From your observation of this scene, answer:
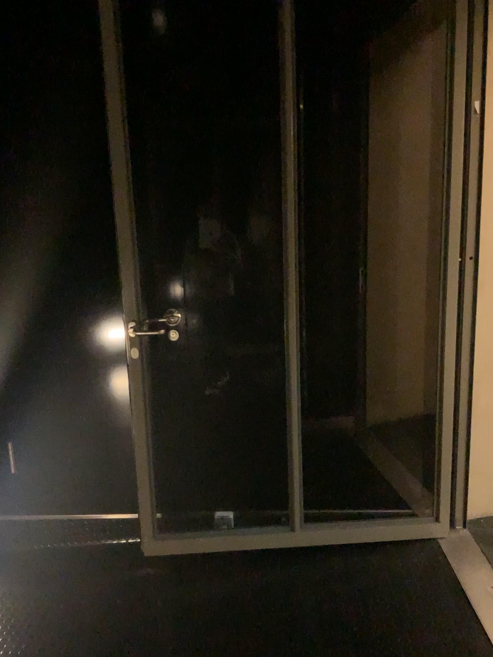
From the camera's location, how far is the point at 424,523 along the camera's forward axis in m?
2.54

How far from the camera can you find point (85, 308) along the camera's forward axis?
2.49 meters

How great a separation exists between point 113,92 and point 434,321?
5.28 feet

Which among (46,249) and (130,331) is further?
(46,249)

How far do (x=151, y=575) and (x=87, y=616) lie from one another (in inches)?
12.2

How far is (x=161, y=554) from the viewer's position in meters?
2.48

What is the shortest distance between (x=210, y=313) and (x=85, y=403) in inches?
29.3

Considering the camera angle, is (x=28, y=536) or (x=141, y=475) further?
(x=28, y=536)

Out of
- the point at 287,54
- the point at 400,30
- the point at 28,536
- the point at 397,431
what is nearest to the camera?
the point at 287,54

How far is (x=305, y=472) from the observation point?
8.54ft

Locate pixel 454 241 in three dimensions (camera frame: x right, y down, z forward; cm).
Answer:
(86, -33, 225)

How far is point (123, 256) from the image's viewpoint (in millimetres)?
2225

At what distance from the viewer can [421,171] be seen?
227cm

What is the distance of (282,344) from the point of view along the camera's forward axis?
2.32 metres

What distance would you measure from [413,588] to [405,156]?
1.74m

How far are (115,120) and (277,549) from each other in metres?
1.96

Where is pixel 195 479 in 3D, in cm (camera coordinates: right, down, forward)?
(-24, 77, 266)

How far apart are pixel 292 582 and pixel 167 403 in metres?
0.95

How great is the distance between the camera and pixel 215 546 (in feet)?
8.11

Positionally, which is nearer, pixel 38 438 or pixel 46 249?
pixel 46 249

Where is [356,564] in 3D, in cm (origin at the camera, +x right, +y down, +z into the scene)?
(48, 104, 233)

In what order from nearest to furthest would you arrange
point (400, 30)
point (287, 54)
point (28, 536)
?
1. point (287, 54)
2. point (400, 30)
3. point (28, 536)

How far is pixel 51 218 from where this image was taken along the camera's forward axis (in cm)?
243
